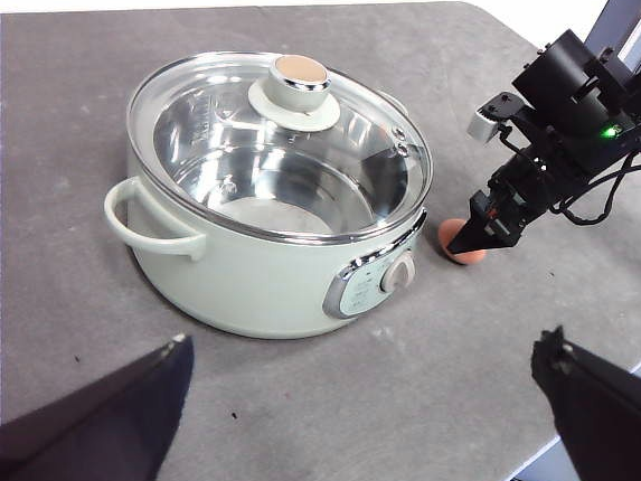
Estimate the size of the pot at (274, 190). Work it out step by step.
Real size ≈ 21.7 cm
Edges: (128, 159), (418, 232)
Size in the image = √((418 − 128)² + (232 − 159)²) = 299 px
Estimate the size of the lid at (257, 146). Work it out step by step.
Real size ≈ 23.8 cm
Edges: (129, 139), (429, 156)
Size in the image = √((429 − 129)² + (156 − 139)²) = 300 px
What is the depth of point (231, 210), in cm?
51.4
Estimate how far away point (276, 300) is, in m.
0.371
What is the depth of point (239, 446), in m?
0.370
